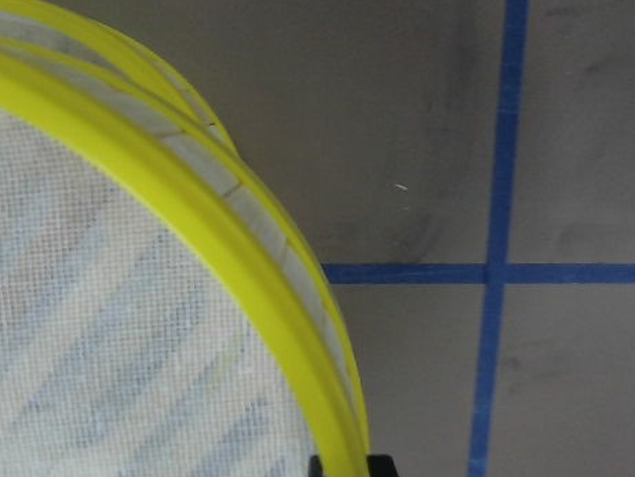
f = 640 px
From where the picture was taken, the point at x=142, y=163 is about 4 in away.
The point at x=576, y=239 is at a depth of 12 in.
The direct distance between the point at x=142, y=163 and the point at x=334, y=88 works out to 8 in.
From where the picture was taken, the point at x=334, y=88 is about 12 in away.
